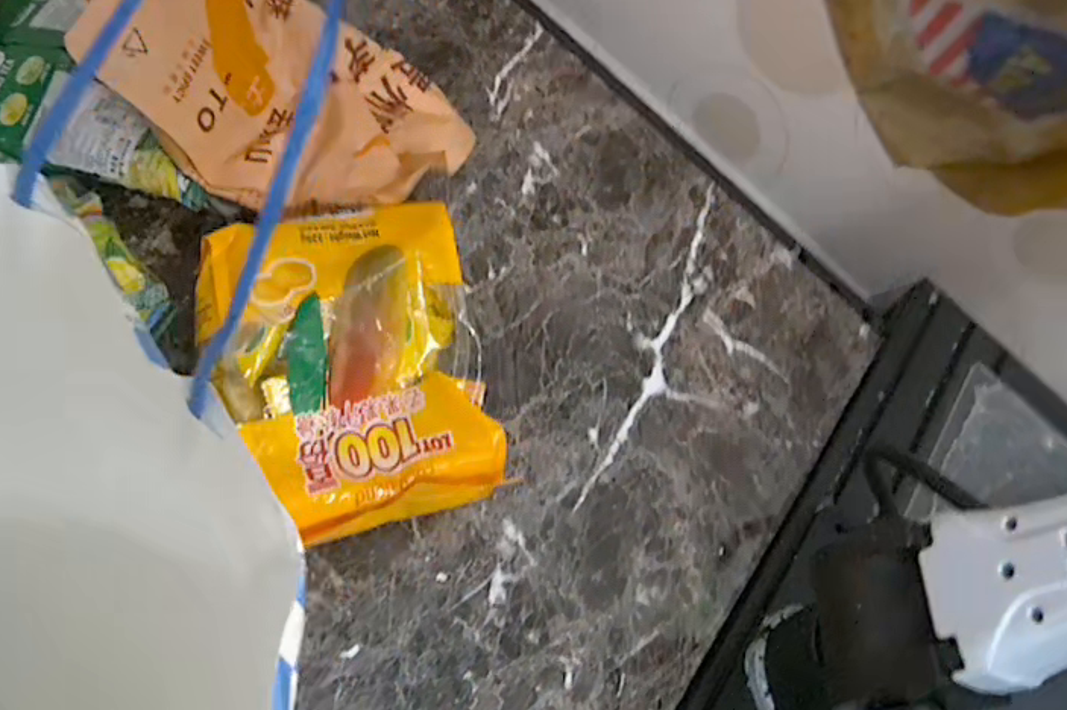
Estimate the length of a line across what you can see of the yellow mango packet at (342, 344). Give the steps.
Physical size ≈ 14.8 cm
Edges: (311, 219), (388, 522)
Size in pixels = √((388 − 311)² + (522 − 219)²) = 313 px
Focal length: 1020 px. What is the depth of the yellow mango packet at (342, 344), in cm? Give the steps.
Distance from the camera = focal length × physical size / size in pixels = 1020 × 14.8 / 313 = 48.2 cm
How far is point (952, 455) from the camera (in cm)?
68.6
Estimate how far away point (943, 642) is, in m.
0.433
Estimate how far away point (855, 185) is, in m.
0.764
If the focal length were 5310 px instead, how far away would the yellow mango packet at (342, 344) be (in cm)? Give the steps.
Distance from the camera = focal length × physical size / size in pixels = 5310 × 14.8 / 313 = 251.1 cm
